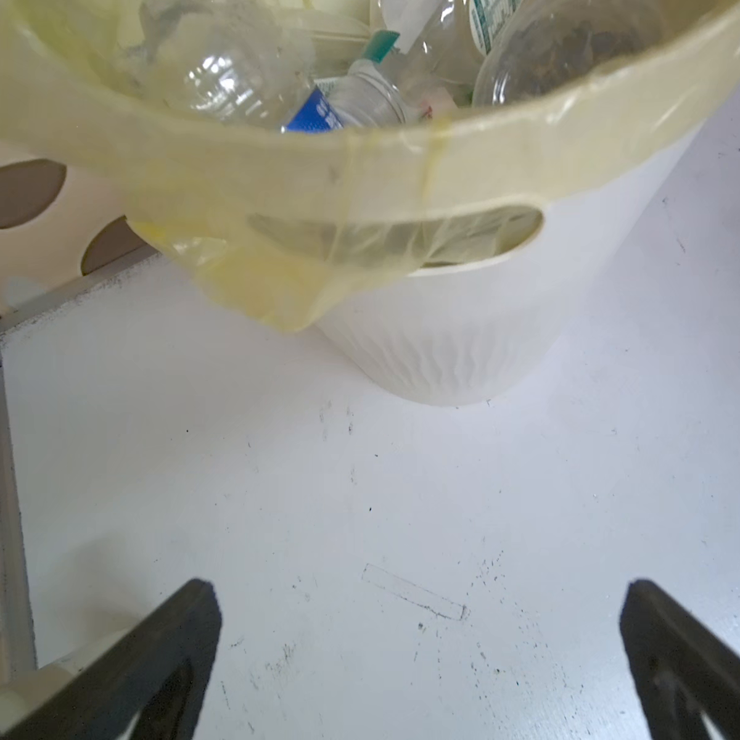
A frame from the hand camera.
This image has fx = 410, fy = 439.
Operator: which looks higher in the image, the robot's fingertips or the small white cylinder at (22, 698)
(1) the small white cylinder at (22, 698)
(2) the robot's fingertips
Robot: 2
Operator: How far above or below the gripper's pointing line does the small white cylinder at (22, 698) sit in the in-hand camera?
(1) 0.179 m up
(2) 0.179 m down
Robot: 2
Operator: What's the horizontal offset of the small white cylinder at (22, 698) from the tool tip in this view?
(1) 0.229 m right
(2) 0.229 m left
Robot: 2
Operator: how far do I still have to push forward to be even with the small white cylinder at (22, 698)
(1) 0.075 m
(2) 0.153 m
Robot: 1
